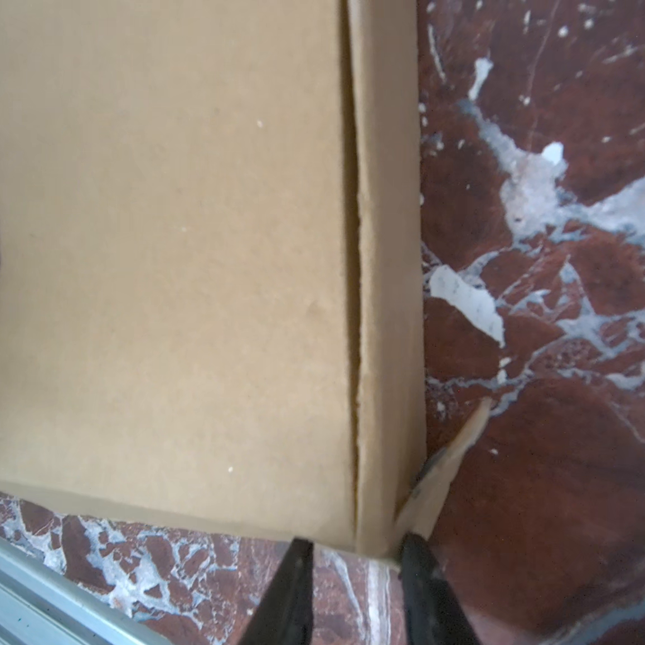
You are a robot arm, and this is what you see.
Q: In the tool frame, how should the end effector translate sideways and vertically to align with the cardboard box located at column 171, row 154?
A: Left by 44 mm, up by 84 mm
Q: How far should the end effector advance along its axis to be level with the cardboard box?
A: Around 35 mm
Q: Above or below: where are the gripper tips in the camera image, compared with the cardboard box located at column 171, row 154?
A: Below
